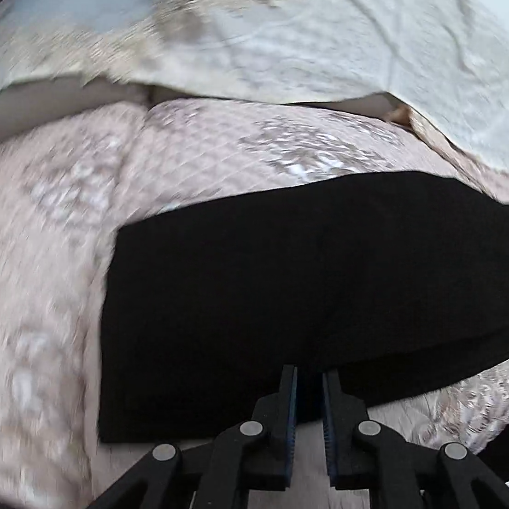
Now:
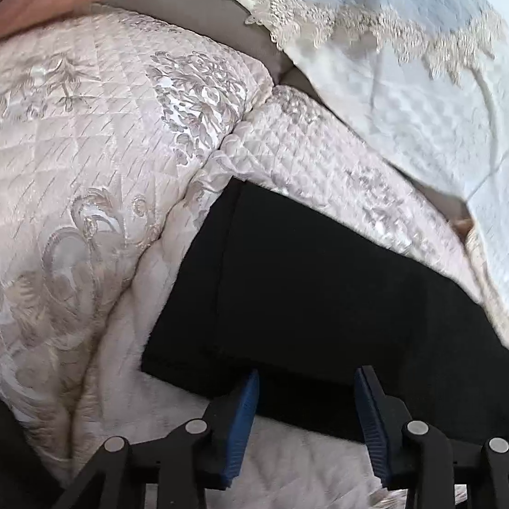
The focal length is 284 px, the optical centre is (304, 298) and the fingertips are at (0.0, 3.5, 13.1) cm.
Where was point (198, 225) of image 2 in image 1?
[103, 294]
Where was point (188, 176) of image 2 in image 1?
[91, 252]
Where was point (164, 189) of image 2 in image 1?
[73, 278]
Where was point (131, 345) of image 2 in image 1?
[95, 428]
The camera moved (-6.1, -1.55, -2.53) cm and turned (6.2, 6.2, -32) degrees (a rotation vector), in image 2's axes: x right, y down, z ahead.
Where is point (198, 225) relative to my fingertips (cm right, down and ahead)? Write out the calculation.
Same point in image 1: (103, 294)
Lens distortion: too large to triangulate
Depth ≈ 16.4 cm
Right of the camera ≈ -6.6 cm
Down from the camera ≈ -4.6 cm
From the fingertips = (right, down, depth) - fingertips = (-6.6, -4.6, 16.4) - (0.0, 3.5, 13.1) = (-6.6, -8.1, 3.3) cm
Would the fingertips close on that exact spot? no
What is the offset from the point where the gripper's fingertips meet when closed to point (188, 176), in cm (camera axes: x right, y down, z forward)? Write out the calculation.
Same point in image 1: (91, 252)
Lens distortion: too large to triangulate
Depth ≈ 19.8 cm
Right of the camera ≈ -9.2 cm
Down from the camera ≈ -9.7 cm
From the fingertips = (right, down, depth) - fingertips = (-9.2, -9.7, 19.8) - (0.0, 3.5, 13.1) = (-9.2, -13.2, 6.7) cm
Would the fingertips close on that exact spot? no
